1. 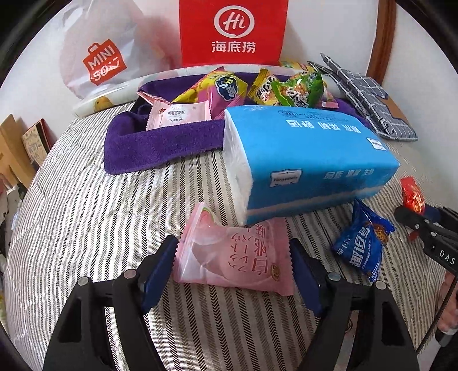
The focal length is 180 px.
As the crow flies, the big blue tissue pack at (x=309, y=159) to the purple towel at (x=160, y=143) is 5 in.
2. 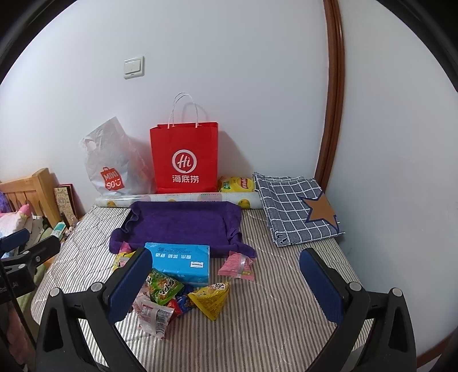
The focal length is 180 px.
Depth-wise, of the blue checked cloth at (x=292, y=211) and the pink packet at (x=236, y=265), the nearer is the pink packet.
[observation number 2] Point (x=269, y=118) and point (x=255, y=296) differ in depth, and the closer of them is point (x=255, y=296).
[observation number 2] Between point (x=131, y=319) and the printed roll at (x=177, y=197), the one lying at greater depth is the printed roll at (x=177, y=197).
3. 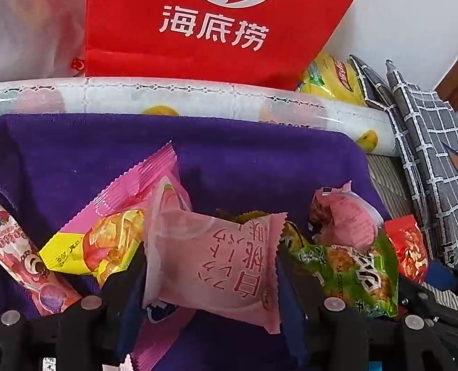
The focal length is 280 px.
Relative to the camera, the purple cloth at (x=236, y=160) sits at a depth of 10 in.
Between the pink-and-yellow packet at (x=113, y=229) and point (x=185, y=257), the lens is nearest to point (x=185, y=257).
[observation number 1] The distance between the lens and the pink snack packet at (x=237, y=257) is 4 in.
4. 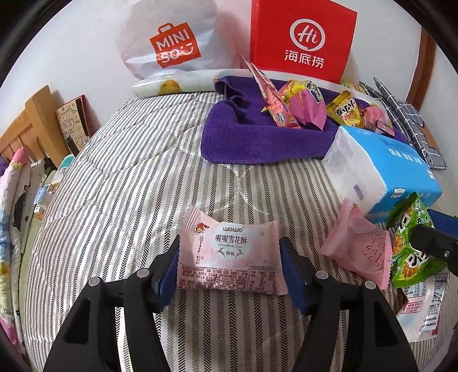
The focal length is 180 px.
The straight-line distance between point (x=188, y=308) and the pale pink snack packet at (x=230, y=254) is 2 in.
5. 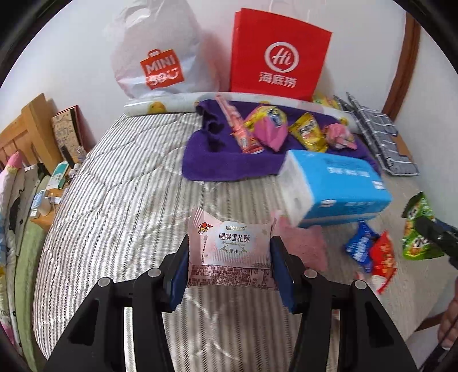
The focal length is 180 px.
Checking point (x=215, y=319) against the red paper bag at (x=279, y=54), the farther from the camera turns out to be the red paper bag at (x=279, y=54).
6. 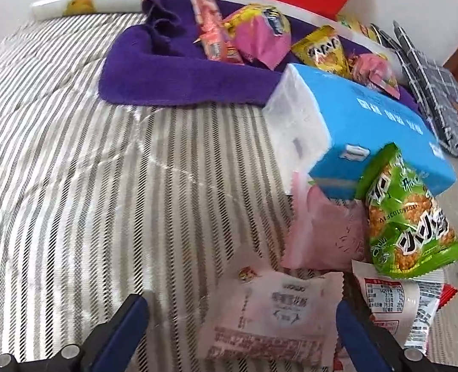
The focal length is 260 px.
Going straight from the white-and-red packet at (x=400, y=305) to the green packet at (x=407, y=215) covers 2 in.
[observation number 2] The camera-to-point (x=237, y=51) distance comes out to 19 in.
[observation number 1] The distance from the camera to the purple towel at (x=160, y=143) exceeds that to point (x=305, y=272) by 3 in.
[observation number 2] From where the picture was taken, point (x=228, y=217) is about 21 in away.
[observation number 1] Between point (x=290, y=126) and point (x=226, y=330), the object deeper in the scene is point (x=290, y=126).
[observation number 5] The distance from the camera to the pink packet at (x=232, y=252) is 4 in.
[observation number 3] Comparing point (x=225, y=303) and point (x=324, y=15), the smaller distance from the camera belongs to point (x=225, y=303).
